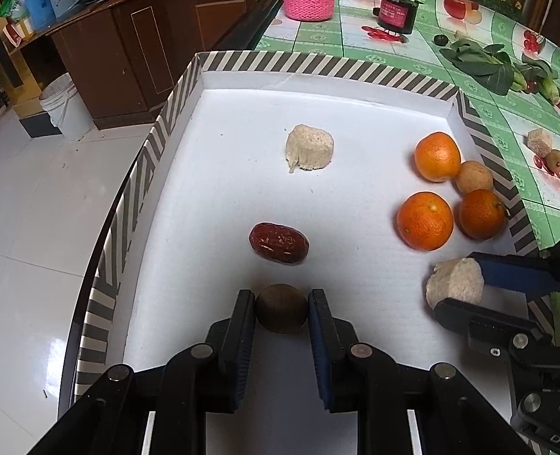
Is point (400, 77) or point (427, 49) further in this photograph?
point (427, 49)

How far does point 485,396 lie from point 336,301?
10.8cm

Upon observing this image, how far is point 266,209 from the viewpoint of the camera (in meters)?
0.156

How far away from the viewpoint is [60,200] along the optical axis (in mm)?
1110

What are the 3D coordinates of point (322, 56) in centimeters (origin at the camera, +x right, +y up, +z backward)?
(3.2, 12.9, -18.1)

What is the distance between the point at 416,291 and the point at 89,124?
1853 millimetres

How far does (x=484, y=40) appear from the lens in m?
0.348

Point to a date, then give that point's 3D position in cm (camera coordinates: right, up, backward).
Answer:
(278, 243), at (-0.1, -0.7, -12.9)

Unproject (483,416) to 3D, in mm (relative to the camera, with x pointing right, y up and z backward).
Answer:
(51, -48, -44)

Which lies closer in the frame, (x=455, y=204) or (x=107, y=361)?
(x=107, y=361)

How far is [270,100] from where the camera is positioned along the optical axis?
0.203 m

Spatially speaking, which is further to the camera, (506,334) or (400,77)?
(400,77)

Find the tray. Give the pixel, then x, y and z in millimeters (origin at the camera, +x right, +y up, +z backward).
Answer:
[326, 65], at (35, 124, -187)

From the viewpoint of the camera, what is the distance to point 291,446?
0.098 metres

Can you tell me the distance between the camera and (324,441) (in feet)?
0.323

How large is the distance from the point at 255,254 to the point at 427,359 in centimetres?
10.6

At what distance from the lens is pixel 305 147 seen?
15.6 cm

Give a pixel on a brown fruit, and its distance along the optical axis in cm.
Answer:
(281, 308), 11.1 cm

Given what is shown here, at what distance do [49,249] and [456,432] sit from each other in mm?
1458

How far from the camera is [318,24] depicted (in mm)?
322
